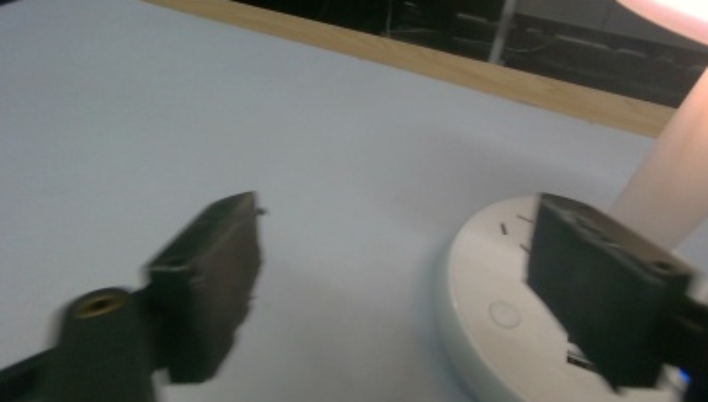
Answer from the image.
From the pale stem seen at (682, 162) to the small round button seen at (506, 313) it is 3 inches.
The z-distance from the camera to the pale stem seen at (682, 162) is 4 inches.
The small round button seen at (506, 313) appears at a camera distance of 6 inches.
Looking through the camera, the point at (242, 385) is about 6 inches away.
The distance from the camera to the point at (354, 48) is 16 inches.
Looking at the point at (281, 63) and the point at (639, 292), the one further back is the point at (281, 63).
